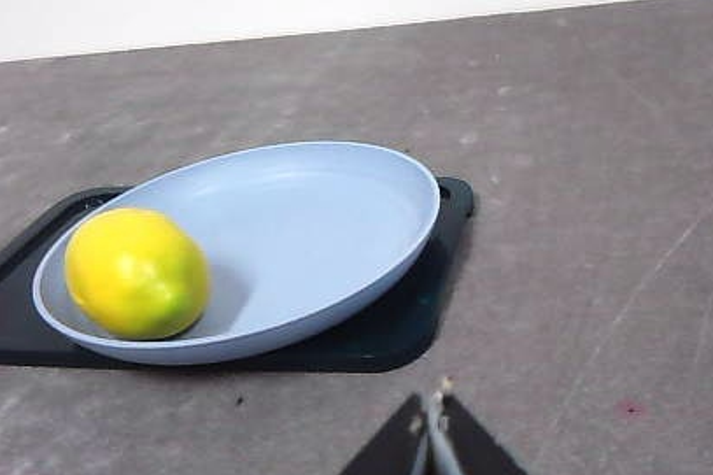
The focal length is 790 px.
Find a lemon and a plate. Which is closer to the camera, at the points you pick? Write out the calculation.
Lemon: pixel (139, 274), depth ≈ 32.8 cm
Plate: pixel (309, 228), depth ≈ 42.6 cm
Comparison: 32.8 < 42.6
Answer: lemon
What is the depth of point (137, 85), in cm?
72.7
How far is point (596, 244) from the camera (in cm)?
39.4
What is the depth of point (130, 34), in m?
0.828
